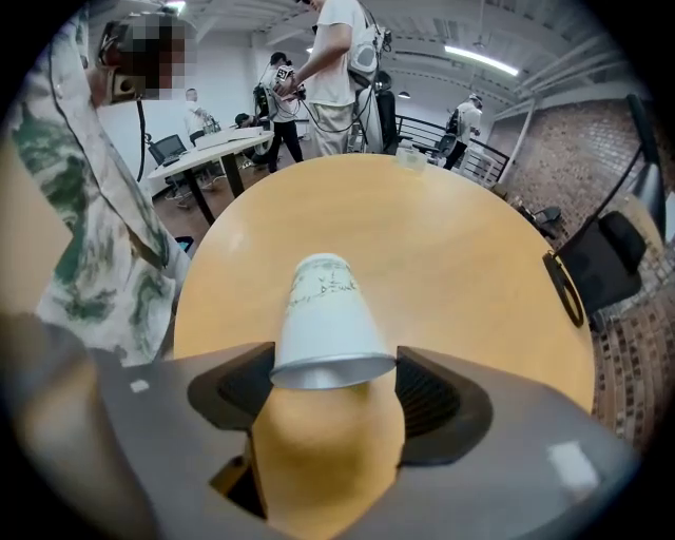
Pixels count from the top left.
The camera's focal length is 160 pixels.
1. What's the as-the-crow-flies distance from the cup at pixel <327, 315> to pixel <394, 231> in cm?
19 cm
2. Is distance camera to the cup at pixel <327, 315> smaller than 4 cm? Yes or no?
no
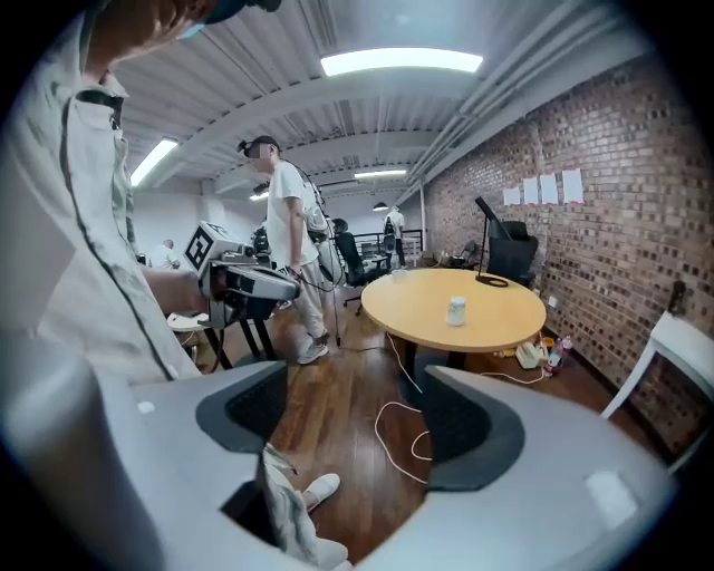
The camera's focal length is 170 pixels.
3. What's the as-the-crow-flies distance from the person at pixel <292, 241> to pixel <441, 261> in cm?
393 cm
4. Is distance camera to the person at pixel <292, 241> smaller than 48 cm? Yes or no?
no
